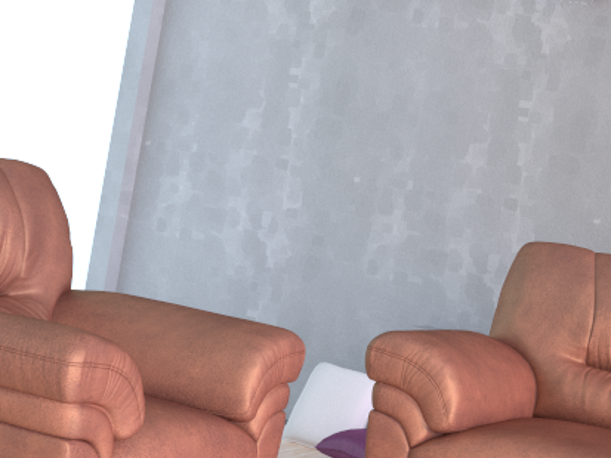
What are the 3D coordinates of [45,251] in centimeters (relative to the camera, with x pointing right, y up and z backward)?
(-65, -6, -344)

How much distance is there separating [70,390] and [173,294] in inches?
131

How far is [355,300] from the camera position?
5.44 meters

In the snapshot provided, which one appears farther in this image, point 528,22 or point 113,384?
point 528,22

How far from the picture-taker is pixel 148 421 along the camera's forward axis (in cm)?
289

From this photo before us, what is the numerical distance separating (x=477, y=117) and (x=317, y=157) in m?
0.73

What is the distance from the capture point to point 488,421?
358 centimetres

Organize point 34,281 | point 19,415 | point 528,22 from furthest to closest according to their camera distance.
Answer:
point 528,22 → point 34,281 → point 19,415

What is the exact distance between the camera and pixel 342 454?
481 cm

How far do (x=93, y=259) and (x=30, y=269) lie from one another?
260 centimetres

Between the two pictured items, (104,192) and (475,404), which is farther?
(104,192)

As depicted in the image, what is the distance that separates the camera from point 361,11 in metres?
5.51

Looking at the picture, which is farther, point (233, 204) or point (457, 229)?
point (233, 204)

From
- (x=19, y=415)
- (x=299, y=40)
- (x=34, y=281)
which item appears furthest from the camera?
(x=299, y=40)

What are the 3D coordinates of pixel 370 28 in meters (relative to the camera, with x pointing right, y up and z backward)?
(0.27, 0.83, -5.49)

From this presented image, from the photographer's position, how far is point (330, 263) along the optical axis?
551cm

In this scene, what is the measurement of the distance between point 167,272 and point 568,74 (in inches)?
78.3

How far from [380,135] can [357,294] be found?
67 centimetres

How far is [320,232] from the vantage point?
554 centimetres

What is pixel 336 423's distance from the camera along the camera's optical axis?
5.07 metres

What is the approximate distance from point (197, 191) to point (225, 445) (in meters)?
2.87

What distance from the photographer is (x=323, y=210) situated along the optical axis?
18.2ft

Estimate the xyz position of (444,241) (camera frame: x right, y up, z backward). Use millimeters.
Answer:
(560, -50, -5271)
